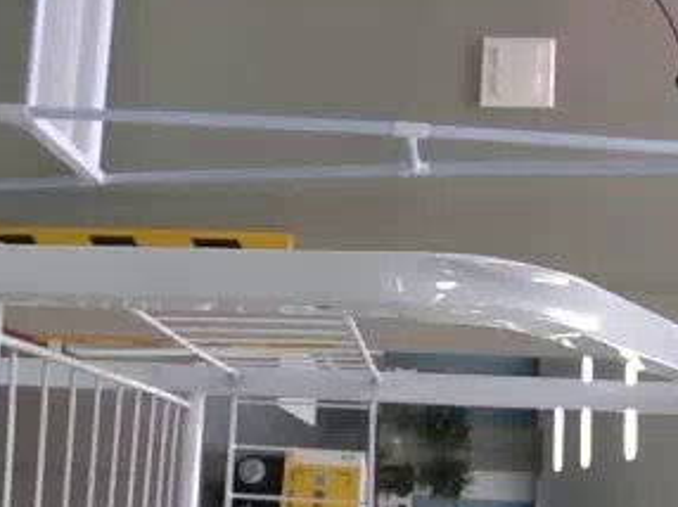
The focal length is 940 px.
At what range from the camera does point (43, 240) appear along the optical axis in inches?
64.24

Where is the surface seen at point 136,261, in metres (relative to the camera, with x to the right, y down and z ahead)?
(-0.055, 0.002, 0.250)

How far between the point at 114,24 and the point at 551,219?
86.0 centimetres

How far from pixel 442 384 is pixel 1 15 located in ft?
5.07

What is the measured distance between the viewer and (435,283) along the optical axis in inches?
9.65

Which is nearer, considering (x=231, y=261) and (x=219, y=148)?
(x=231, y=261)

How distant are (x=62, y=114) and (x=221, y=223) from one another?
390 millimetres

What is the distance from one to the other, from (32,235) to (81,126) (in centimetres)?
26.5

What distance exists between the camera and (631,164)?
140.7cm

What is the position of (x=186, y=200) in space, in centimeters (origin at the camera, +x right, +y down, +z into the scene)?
(-26.7, -9.1, 162.8)

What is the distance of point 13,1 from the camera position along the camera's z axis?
1778mm

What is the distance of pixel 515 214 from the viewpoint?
155.4 cm

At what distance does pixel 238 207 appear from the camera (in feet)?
5.29

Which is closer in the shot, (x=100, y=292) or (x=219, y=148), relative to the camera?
(x=100, y=292)

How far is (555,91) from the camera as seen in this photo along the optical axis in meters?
1.60

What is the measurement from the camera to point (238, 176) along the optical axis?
5.011ft

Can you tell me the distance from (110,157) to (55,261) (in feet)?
4.79

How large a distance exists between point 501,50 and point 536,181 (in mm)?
235

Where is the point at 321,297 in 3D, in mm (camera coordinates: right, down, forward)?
(-5, 12, 244)

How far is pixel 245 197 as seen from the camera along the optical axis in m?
1.62
